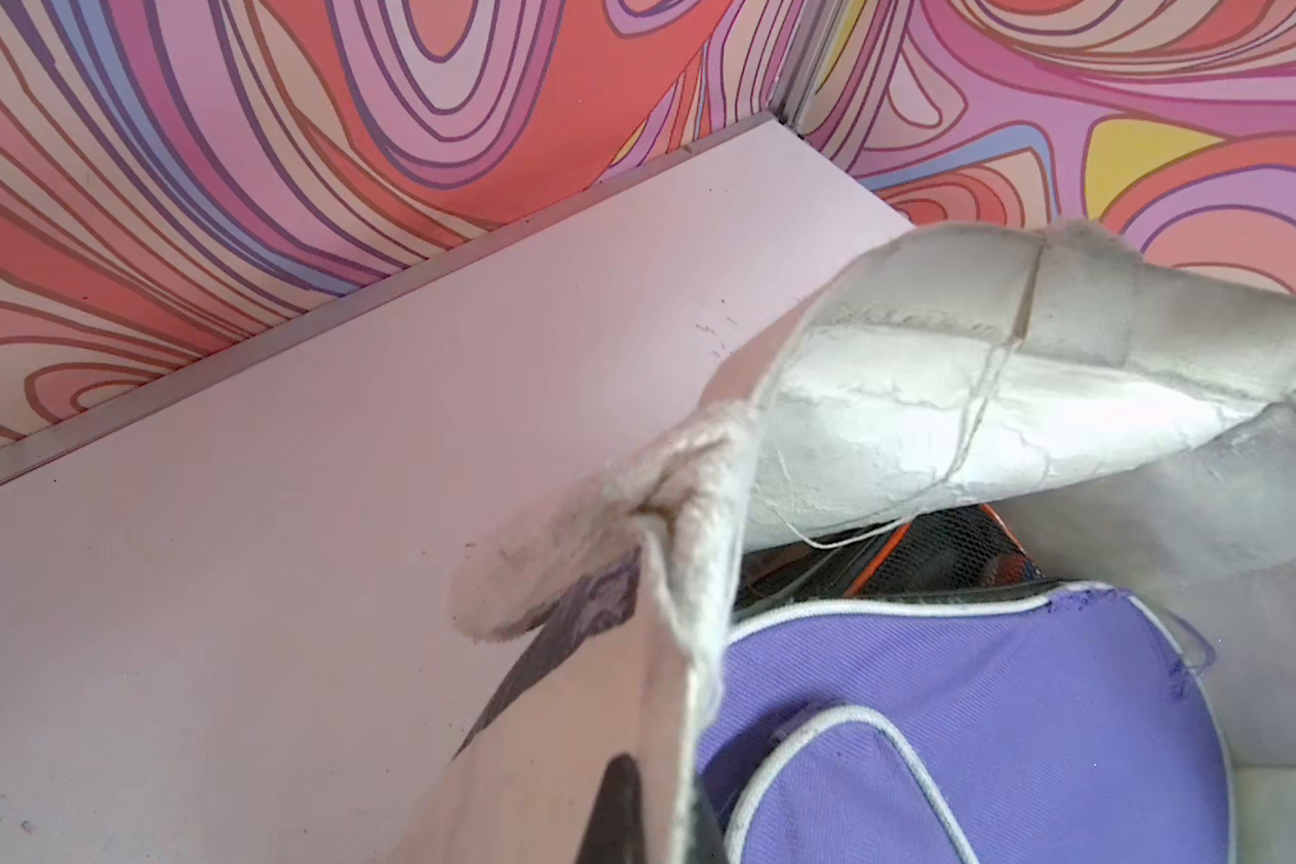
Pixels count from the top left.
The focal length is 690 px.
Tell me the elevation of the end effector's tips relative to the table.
11.1 in
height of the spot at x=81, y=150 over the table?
5.3 in
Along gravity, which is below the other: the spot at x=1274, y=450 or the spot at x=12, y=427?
The spot at x=12, y=427
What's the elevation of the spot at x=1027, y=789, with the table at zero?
6.3 in
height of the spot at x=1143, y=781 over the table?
5.8 in
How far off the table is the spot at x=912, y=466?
9.4 in
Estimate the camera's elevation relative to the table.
15.2 in
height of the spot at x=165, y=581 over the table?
0.0 in
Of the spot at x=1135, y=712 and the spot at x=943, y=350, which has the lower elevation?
The spot at x=1135, y=712
